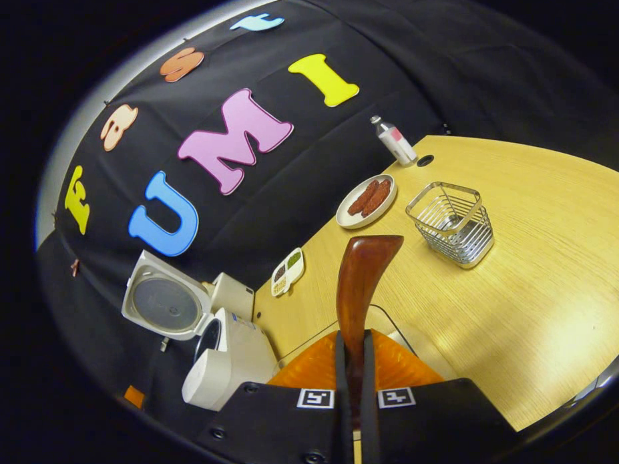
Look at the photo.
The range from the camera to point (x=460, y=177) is 34.7 centimeters.
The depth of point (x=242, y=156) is 69.8 centimeters.
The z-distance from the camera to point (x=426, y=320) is 22.6 centimeters.
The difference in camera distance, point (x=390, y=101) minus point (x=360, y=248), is 56.7 centimeters.
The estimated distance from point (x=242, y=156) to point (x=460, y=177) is 67.5 centimeters.
